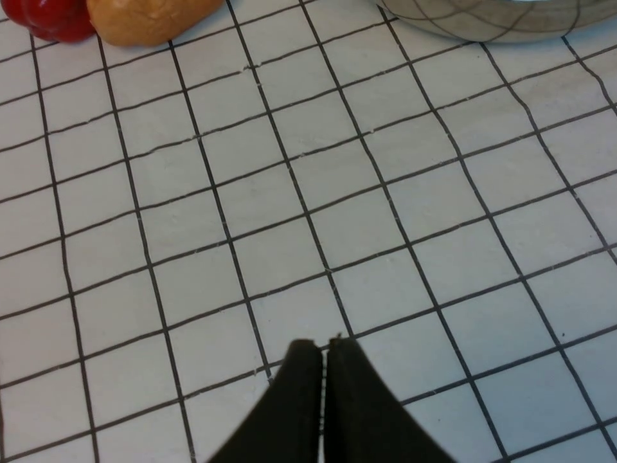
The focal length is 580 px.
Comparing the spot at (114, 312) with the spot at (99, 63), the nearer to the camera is the spot at (114, 312).
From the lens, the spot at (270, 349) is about 30.3cm away.
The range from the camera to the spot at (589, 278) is 30.2cm.
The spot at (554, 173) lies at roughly 32.8cm from the camera.
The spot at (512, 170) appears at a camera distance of 33.1cm.
